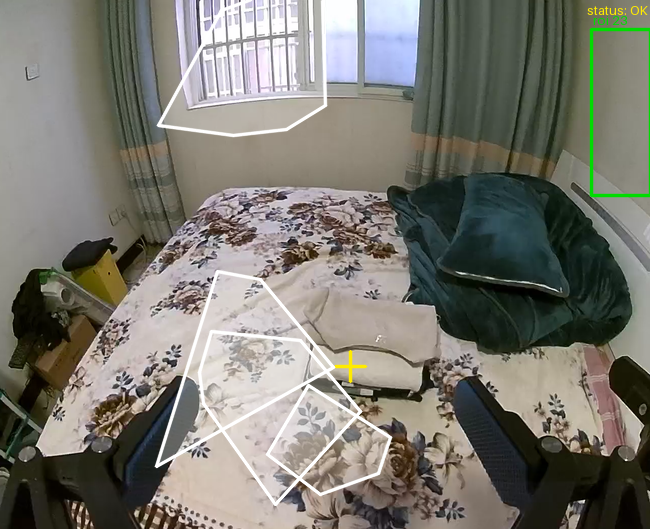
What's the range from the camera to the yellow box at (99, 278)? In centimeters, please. Close to 132.4 cm.
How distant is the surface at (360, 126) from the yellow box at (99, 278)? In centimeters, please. Best guess: 157.2 cm.
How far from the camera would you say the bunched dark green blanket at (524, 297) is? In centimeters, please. Roughly 70.6 cm.
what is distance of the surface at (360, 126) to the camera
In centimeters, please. 149.1 cm.
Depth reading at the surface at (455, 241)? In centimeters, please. It's 84.7 cm away.
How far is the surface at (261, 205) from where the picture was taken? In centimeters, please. I'd estimate 139.1 cm.
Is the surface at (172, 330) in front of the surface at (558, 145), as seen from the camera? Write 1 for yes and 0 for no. 1
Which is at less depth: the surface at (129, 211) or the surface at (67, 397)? Closer: the surface at (67, 397)
